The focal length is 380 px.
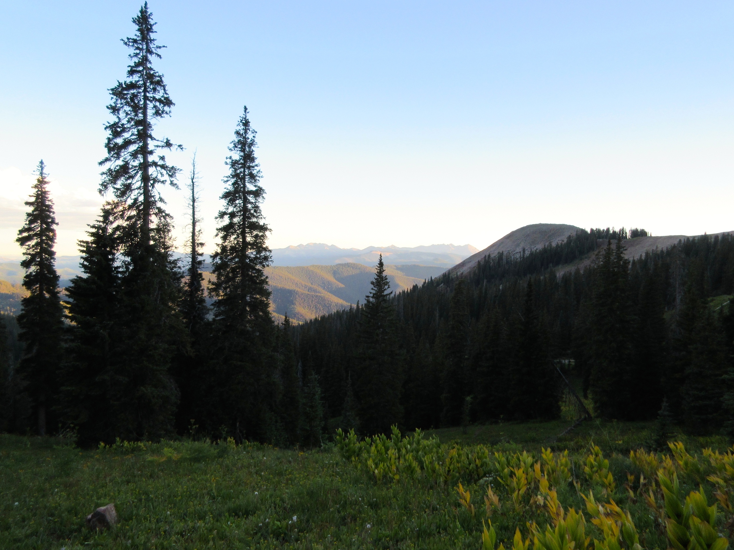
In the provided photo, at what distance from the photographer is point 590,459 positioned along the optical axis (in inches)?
247

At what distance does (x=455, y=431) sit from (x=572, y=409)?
16.1 meters

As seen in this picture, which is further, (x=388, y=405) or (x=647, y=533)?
(x=388, y=405)

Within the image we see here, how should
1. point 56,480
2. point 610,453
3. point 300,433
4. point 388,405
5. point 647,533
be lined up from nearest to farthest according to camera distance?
1. point 647,533
2. point 56,480
3. point 610,453
4. point 388,405
5. point 300,433

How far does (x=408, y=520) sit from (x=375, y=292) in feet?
105

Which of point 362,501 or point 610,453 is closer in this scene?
point 362,501

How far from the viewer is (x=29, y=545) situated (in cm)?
522

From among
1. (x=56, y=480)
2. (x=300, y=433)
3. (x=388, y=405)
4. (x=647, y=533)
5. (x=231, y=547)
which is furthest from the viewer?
(x=300, y=433)

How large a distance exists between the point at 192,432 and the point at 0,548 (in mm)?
14862

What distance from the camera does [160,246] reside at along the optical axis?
1801 cm

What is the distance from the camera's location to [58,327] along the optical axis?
90.3 ft

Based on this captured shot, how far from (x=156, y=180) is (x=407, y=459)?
16625 millimetres

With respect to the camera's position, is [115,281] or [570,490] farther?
[115,281]

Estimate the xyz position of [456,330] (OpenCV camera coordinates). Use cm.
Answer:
(1352, 846, 5694)

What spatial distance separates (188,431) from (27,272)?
18190 mm

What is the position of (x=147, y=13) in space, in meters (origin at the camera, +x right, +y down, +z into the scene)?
(-9.54, -11.38, 16.71)

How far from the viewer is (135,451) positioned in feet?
41.1

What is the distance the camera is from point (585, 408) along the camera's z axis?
33.7 metres

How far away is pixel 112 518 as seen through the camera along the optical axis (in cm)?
573

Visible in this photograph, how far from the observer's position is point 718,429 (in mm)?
26025

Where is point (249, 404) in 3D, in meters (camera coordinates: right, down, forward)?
(-6.78, 7.53, 22.17)

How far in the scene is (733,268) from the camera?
3206cm

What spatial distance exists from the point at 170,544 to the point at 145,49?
63.2 feet
